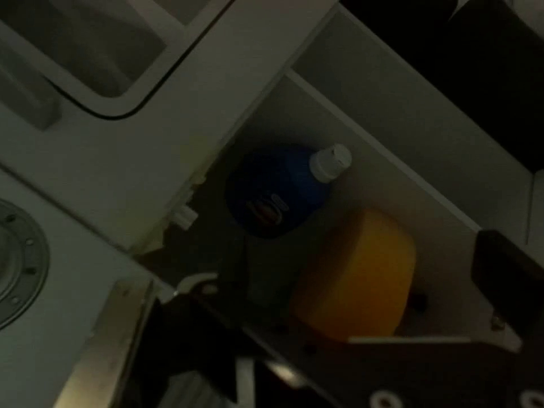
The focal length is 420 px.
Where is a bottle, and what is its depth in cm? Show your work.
Location: (277, 185)
Opposite edges: (260, 149), (314, 210)
Size in the image = √((314 - 260)² + (210 - 149)²) = 81 px
Physical size ≈ 6.6 cm
Distance from the camera = focal length × physical size / size in the image = 420 × 6.6 / 81 = 34.2 cm
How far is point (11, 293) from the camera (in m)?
0.14
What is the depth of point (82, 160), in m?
0.17
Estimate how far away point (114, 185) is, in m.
0.17
